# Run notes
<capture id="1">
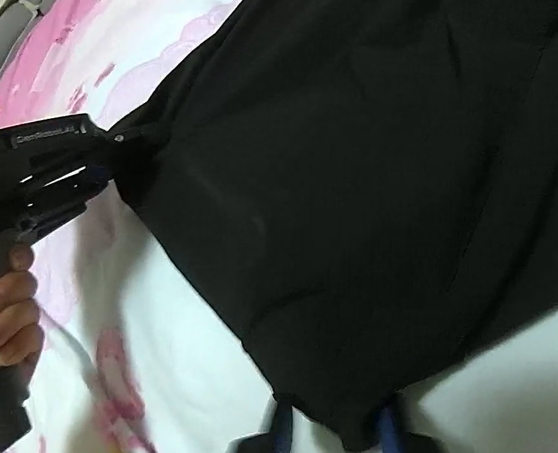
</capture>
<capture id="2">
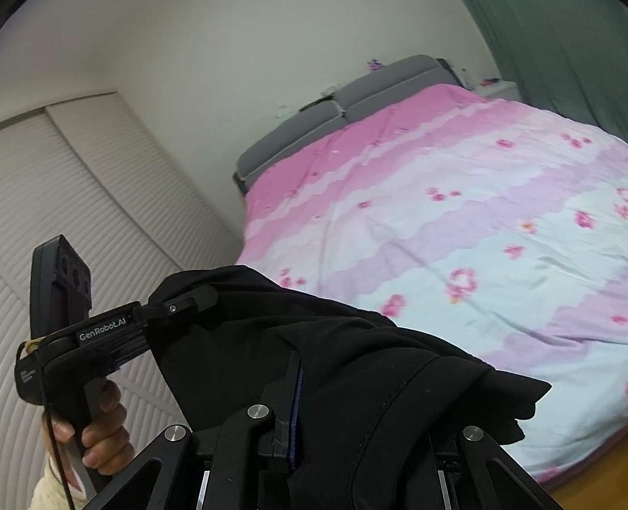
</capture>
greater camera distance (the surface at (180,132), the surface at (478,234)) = the surface at (180,132)
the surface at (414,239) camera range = 67.3 centimetres
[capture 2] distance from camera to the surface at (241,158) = 198.3 centimetres
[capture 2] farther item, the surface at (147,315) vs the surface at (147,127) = the surface at (147,127)
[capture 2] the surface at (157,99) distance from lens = 179.3 centimetres
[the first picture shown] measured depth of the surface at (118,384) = 21.5 centimetres
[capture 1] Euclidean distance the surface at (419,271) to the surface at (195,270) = 10.6 centimetres
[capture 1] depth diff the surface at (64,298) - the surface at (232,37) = 6.8 centimetres
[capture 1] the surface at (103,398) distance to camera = 22.2 centimetres
